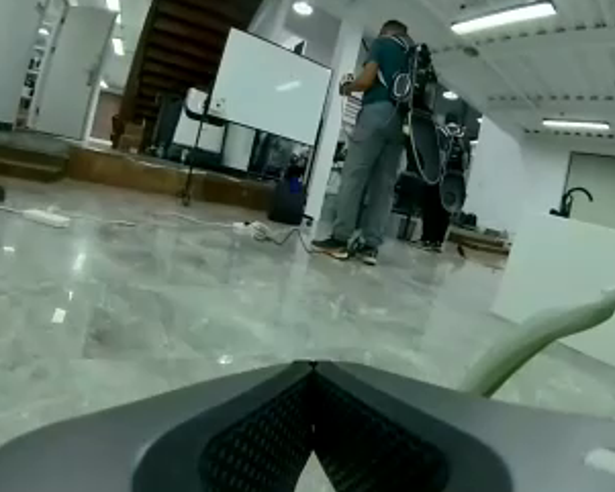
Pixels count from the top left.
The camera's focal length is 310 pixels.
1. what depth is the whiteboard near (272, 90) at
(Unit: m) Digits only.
2.72
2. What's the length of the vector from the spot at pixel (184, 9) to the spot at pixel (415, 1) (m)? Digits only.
2.88
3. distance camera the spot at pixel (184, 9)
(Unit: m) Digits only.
3.09
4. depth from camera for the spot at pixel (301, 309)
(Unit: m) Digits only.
1.03
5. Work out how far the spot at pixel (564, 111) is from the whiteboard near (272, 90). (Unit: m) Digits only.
4.80
